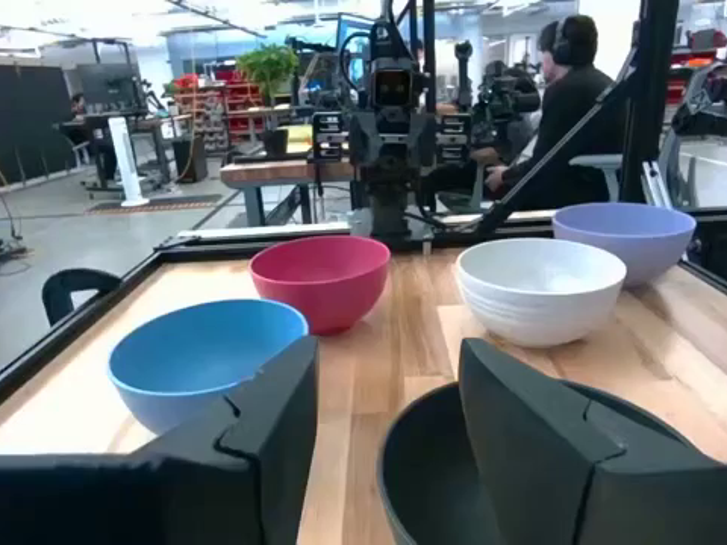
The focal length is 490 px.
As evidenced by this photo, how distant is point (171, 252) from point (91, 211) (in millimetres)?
5057

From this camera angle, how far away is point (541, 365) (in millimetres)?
439

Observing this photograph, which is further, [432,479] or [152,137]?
[152,137]

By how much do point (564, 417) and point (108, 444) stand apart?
391 millimetres

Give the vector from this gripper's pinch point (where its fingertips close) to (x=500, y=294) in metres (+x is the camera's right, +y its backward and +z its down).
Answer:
(0.108, -0.310, -0.001)

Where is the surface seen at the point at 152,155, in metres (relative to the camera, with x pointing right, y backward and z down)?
(-2.344, -5.382, -1.302)

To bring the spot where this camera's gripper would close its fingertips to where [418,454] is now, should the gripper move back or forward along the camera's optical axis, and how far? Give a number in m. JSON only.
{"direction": "forward", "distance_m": 0.150}

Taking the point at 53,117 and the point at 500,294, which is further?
the point at 53,117

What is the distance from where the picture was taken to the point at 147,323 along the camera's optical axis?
0.39m

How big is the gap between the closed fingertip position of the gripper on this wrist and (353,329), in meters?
0.42

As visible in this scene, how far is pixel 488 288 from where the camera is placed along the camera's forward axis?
427mm

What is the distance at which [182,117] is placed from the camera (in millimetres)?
4891

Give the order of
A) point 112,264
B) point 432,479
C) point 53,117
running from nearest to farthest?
point 432,479
point 112,264
point 53,117

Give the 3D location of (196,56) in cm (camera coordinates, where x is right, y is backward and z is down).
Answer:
(-162.7, -472.3, -209.6)

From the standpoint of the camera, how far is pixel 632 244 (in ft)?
1.72

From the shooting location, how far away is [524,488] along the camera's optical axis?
0.08 m

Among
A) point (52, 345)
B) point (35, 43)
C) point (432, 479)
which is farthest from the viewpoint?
point (35, 43)

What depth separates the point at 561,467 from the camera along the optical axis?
0.07 m

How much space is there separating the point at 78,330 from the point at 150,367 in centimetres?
23.7

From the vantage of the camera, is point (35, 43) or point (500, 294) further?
point (35, 43)

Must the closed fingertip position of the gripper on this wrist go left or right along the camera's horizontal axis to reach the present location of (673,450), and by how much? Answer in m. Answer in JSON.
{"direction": "right", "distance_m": 0.032}

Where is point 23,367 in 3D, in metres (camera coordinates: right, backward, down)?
(-0.335, -0.472, 0.093)

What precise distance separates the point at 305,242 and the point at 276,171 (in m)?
1.14

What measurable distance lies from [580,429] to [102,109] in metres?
5.66

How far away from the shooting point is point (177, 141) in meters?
5.03

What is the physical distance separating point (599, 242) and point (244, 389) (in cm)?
53.4

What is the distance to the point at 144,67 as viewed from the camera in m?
4.79
